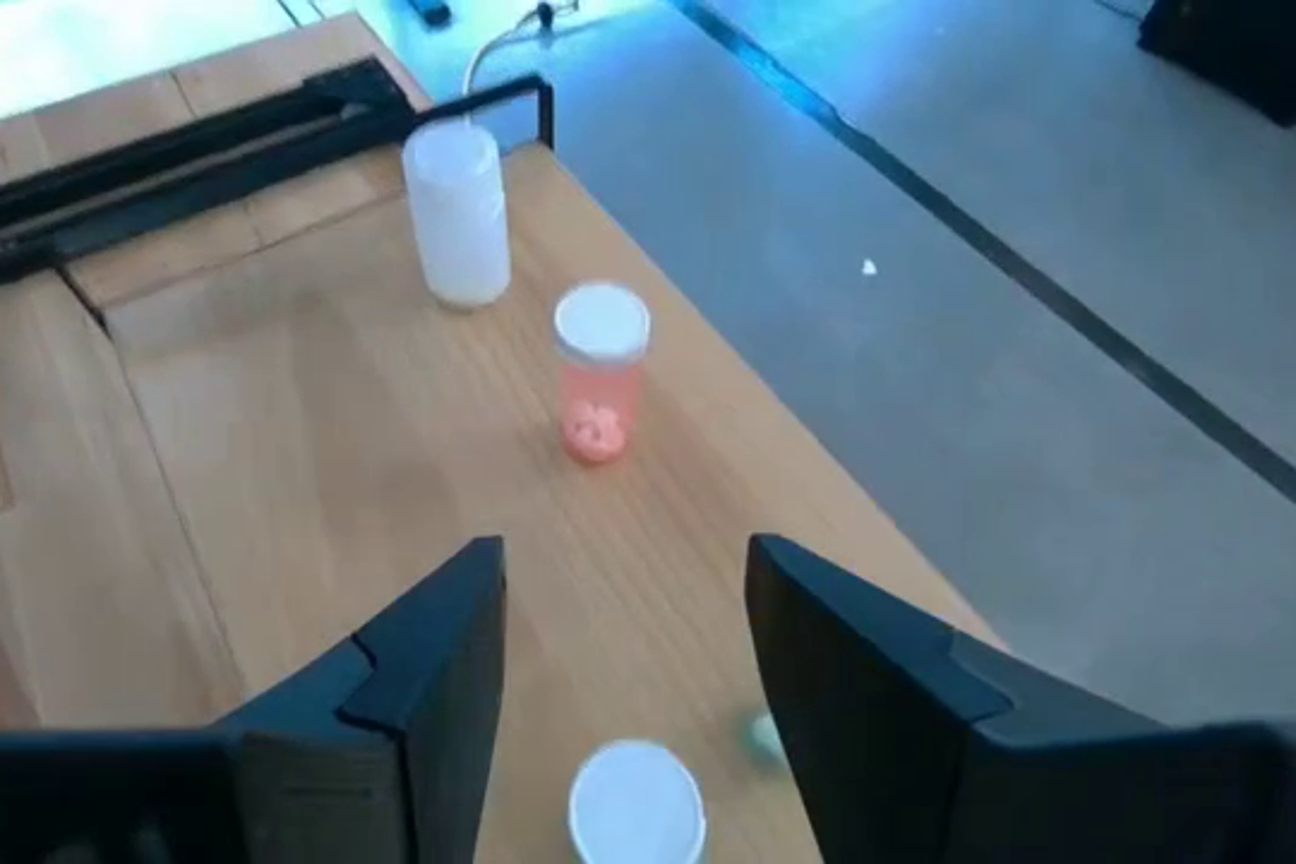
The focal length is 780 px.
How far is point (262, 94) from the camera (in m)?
0.605
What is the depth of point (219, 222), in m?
0.537
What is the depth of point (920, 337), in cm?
157.5
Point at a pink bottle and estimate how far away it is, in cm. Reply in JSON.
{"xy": [601, 310], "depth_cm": 21.9}
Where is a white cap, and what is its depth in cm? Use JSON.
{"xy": [637, 805], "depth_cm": 14.9}
